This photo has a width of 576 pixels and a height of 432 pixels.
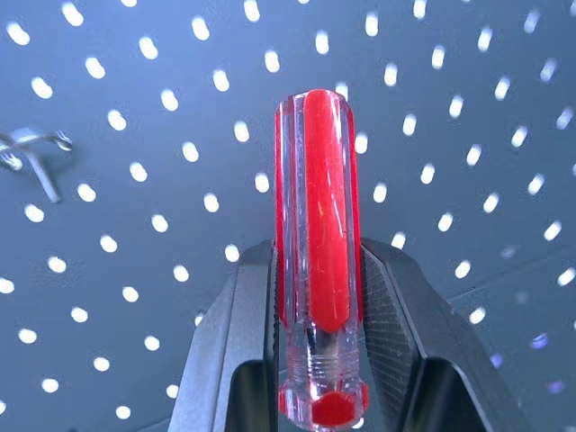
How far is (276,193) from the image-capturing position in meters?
0.097

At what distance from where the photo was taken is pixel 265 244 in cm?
9.6

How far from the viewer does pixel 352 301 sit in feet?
0.279

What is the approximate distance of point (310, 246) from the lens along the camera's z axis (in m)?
0.087

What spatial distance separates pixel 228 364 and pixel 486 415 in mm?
41

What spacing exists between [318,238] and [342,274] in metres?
0.011

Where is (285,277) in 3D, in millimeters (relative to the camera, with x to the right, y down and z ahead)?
(-1, 15, 89)

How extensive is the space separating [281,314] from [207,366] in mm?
31

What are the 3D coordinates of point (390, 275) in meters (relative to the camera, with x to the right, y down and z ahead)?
(0.022, 0.013, 0.079)

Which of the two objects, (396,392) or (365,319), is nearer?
(396,392)

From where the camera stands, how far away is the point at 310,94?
3.69 inches

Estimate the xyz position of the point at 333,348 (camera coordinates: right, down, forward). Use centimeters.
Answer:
(1.0, 3.1, 8.3)

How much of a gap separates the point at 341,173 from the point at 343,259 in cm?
2.2

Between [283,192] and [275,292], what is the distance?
2.8 cm

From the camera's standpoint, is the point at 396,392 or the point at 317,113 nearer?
the point at 396,392

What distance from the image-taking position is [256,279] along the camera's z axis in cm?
7.9

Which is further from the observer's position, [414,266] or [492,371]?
[414,266]

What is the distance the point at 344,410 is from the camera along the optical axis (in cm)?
8.3

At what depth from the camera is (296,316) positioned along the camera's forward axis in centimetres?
8.5

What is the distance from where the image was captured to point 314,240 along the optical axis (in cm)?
8.6
